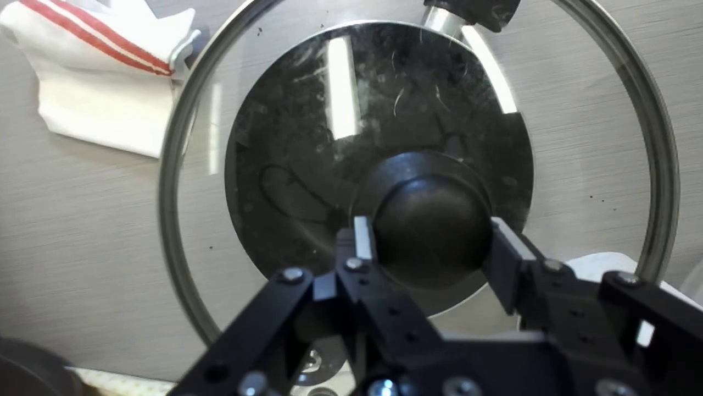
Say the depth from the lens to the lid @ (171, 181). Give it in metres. 0.208
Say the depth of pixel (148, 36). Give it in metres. 0.353
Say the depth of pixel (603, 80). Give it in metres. 0.386
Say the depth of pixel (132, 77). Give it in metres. 0.409
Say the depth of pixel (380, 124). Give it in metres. 0.207
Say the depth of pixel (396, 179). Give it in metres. 0.165
